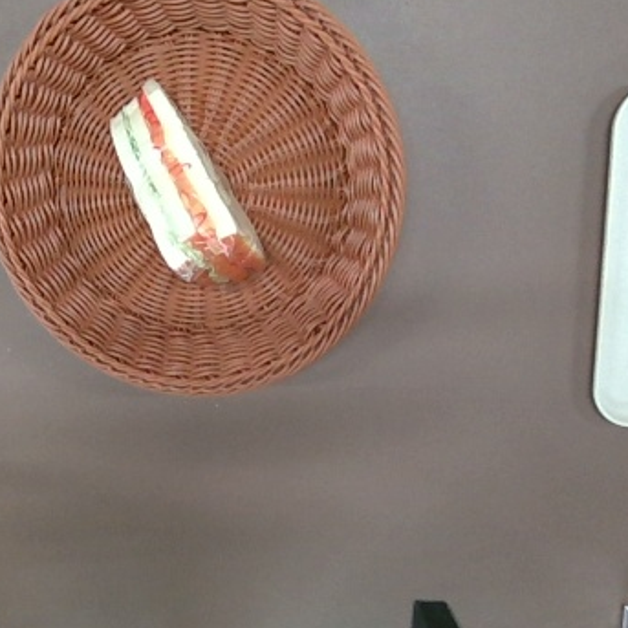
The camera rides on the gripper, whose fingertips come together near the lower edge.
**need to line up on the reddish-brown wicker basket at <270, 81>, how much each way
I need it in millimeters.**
21 mm right and 209 mm up should do it.

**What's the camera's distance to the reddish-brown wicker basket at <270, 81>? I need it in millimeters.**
The camera is 508 mm from the reddish-brown wicker basket at <270, 81>.

